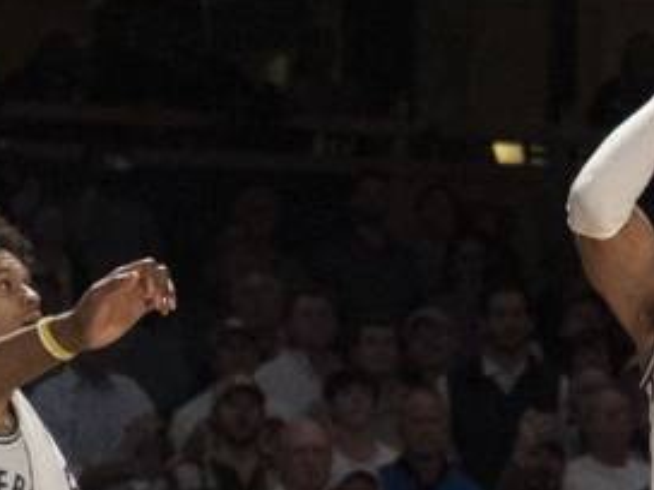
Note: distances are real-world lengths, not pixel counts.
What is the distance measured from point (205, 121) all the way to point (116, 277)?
8641 millimetres

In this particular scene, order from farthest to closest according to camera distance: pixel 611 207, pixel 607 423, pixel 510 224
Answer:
pixel 510 224
pixel 607 423
pixel 611 207

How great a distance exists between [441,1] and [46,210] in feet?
11.9

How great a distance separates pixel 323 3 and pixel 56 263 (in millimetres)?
3708

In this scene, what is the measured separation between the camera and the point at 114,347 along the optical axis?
43.4 feet

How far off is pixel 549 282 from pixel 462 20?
2047mm

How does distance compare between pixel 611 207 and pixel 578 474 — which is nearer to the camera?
pixel 611 207

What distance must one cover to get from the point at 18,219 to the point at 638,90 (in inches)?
145

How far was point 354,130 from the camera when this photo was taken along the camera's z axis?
15596mm

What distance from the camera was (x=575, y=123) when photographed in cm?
1645

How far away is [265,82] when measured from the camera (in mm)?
15699

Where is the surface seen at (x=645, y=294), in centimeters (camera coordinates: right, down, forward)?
(70, 11, 716)

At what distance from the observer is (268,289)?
13.3 m

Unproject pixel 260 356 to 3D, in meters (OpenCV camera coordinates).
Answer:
(-0.27, 0.45, 13.16)

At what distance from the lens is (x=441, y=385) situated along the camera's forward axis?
13.0 metres

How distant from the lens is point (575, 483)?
12.5m

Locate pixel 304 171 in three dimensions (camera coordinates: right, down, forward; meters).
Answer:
(-0.11, -0.35, 15.34)

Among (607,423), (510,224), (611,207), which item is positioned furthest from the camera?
(510,224)

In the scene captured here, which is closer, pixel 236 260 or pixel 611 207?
pixel 611 207

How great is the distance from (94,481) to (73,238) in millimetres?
2129

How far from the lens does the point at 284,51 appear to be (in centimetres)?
1631

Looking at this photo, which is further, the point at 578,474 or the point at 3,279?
the point at 578,474

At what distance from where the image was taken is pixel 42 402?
12.4 meters
